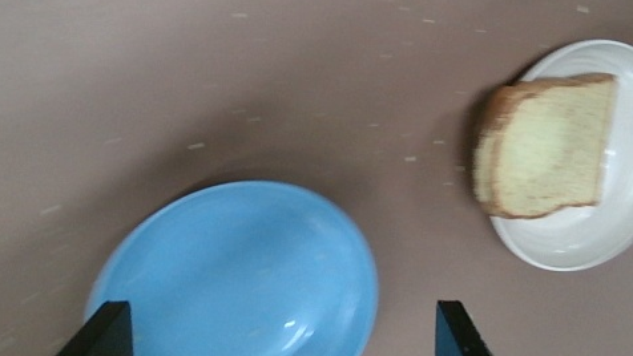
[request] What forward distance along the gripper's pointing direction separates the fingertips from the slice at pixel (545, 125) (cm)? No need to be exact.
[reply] Around 23 centimeters.
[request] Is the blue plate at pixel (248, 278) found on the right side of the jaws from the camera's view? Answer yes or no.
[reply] No.
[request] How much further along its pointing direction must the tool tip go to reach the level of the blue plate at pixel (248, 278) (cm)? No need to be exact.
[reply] Around 20 centimeters.
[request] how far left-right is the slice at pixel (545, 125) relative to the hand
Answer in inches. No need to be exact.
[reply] Right: 7 inches.
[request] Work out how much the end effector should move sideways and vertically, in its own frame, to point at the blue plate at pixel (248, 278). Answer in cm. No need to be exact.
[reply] Left: 4 centimeters, then down: 7 centimeters.
